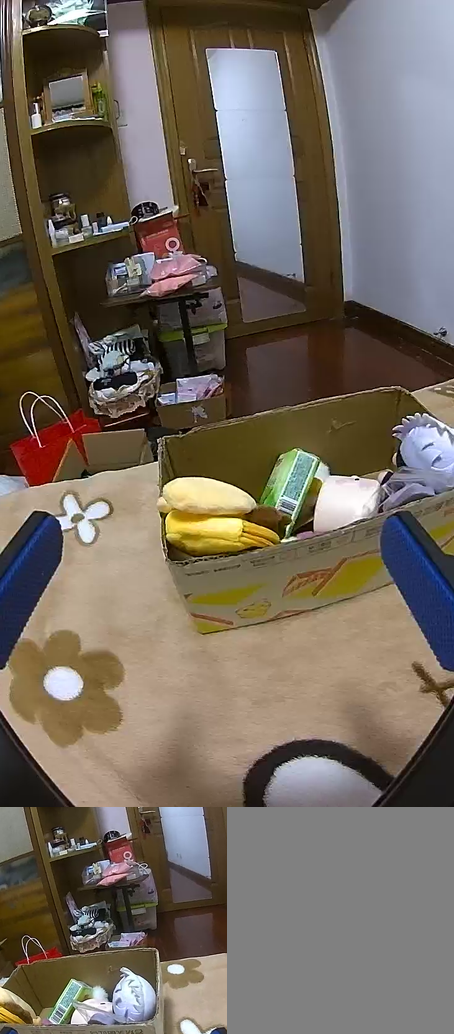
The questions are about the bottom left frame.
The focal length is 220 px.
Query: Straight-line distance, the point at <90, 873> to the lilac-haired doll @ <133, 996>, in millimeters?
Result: The straight-line distance between the point at <90, 873> and the lilac-haired doll @ <133, 996> is 1214 mm.
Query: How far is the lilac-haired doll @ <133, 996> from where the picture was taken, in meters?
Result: The range from the camera to the lilac-haired doll @ <133, 996> is 0.210 m.
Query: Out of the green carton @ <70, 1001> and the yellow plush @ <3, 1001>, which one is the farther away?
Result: Ranking the green carton @ <70, 1001> and the yellow plush @ <3, 1001> by depth, the farther comes out as the green carton.
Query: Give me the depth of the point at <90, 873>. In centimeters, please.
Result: The range from the camera to the point at <90, 873> is 135.6 cm.
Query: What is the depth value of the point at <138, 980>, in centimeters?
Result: Along the camera's viewing axis, the point at <138, 980> is 22.6 cm out.
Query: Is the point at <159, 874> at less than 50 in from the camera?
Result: No.
